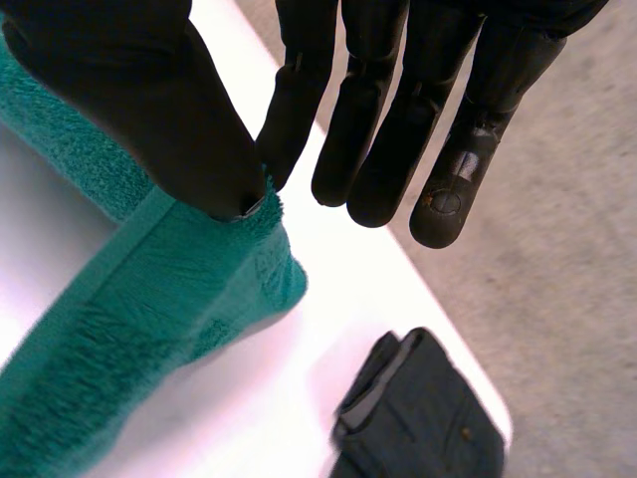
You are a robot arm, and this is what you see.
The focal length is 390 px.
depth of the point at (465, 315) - 0.729 m.
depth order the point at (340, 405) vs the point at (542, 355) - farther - The point at (542, 355).
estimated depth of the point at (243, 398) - 0.359 m.
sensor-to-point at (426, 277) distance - 0.755 m.
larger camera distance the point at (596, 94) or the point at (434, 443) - The point at (596, 94).
